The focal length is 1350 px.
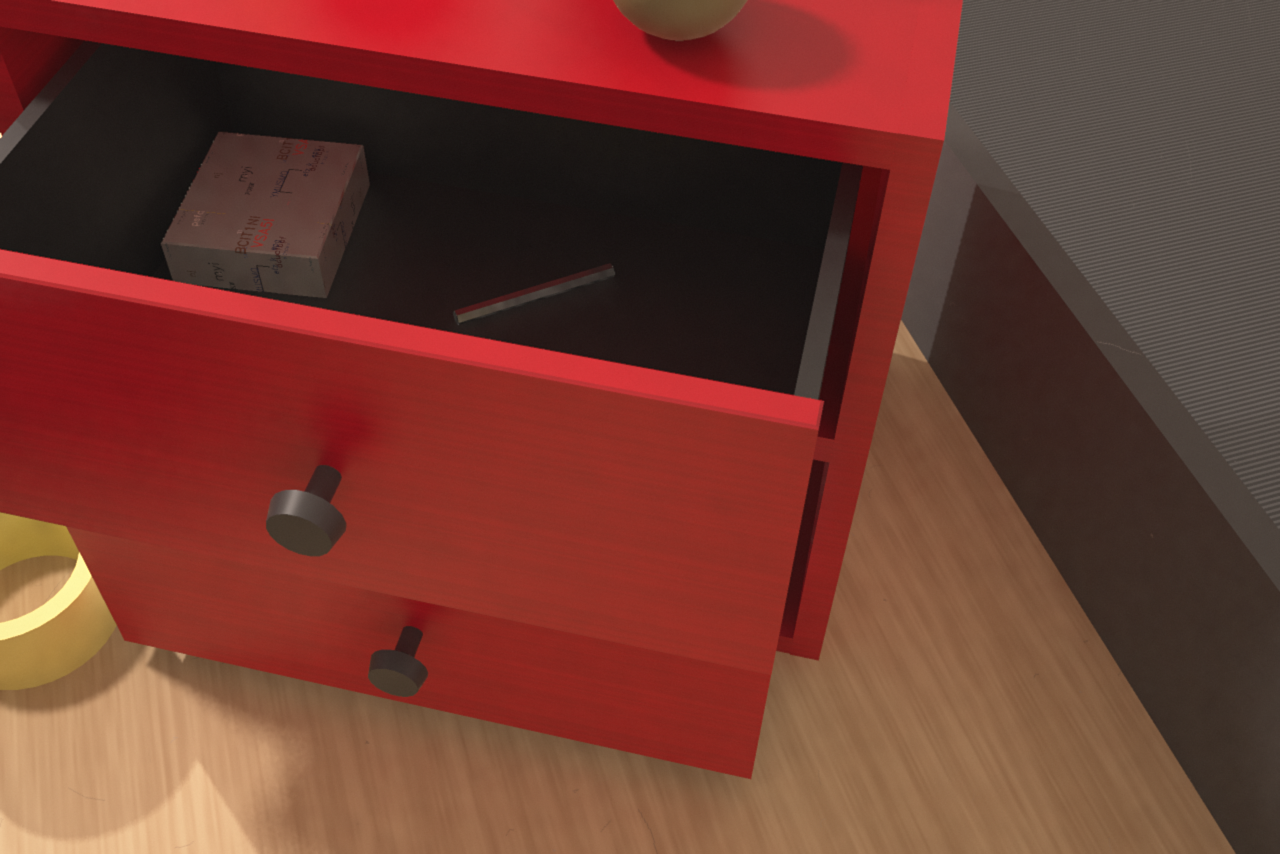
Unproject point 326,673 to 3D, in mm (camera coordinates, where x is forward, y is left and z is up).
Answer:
(690, 160, -126)

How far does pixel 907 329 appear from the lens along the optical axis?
0.902 meters

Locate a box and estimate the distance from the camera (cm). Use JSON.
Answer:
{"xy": [268, 215], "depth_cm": 64.2}

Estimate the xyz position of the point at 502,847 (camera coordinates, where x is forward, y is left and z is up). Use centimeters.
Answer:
(66.5, 6.8, -20.7)

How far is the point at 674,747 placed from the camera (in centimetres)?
66.5

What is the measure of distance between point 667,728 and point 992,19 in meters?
2.373

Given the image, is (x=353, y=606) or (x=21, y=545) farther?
(x=21, y=545)

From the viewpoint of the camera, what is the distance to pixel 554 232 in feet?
2.227

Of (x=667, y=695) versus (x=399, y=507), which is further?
(x=667, y=695)

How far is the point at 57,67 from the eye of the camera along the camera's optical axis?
0.576 meters

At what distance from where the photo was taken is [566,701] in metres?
0.654

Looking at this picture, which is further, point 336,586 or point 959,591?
point 959,591

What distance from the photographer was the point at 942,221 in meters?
0.819

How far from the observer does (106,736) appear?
2.292 feet

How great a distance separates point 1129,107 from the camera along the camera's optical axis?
8.299ft

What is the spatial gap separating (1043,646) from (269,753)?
41.9 centimetres

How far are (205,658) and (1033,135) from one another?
2.102 m

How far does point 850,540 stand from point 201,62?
1.430 feet
